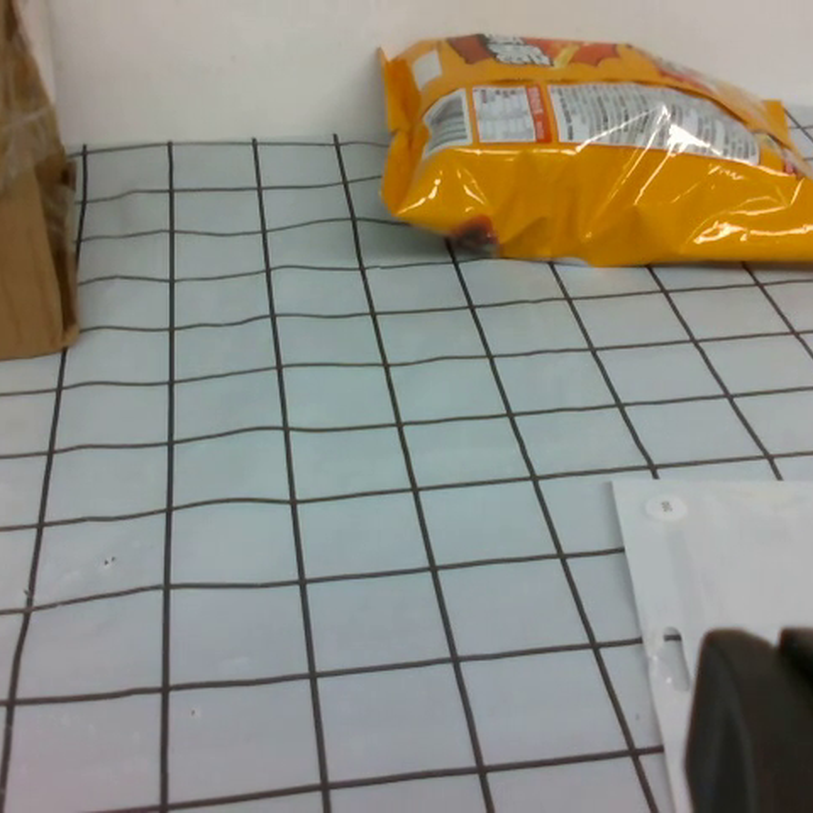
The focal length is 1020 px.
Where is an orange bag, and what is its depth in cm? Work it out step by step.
Location: (598, 153)
Opposite edges: (393, 140), (811, 167)
Size in pixels = √((811 − 393)² + (167 − 140)²) = 419 px
Real size ≈ 21.2 cm
Depth = focal length × real size / size in pixels = 1020 × 21.2 / 419 = 51.6 cm
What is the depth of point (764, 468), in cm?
42.4
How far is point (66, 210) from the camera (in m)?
0.535
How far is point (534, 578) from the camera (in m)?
0.379
